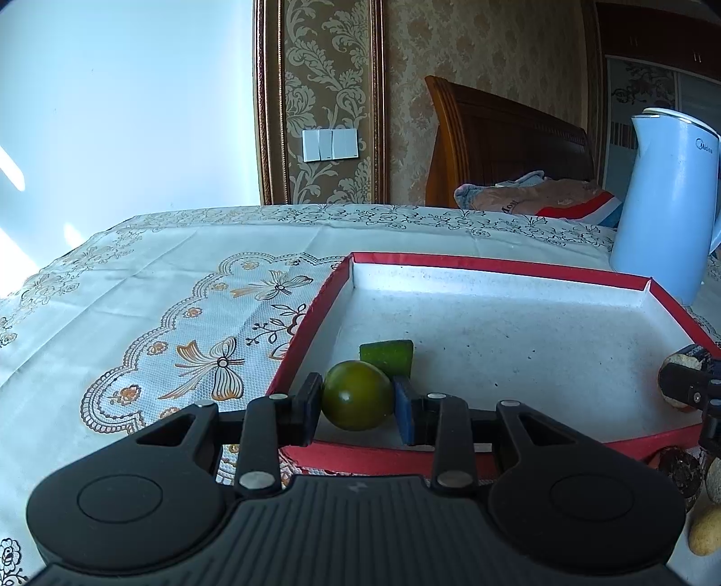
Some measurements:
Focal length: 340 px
<question>Tell me the distance from the viewpoint to the red-rimmed tray at (495, 261). I need it in meters. Answer in JSON.</question>
<answer>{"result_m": 0.278}</answer>
<question>Tell me the distance from the viewpoint to the green round fruit at (356, 396). I need it in meters. Answer in JSON.</question>
<answer>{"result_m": 0.131}</answer>
<question>Tell me the distance from the viewpoint to the surface at (568, 390). I need it in meters. Answer in JSON.</question>
<answer>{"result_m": 0.181}</answer>
<question>Tell me the distance from the viewpoint to the surface at (129, 264). I need it in meters. Answer in JSON.</question>
<answer>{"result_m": 0.379}</answer>
<question>Tell me the distance from the viewpoint to the surface at (207, 297). I need it in meters. Answer in JSON.</question>
<answer>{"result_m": 0.298}</answer>
<question>Tell me the distance from the viewpoint to the surface at (77, 257). I need it in meters. Answer in JSON.</question>
<answer>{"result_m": 0.431}</answer>
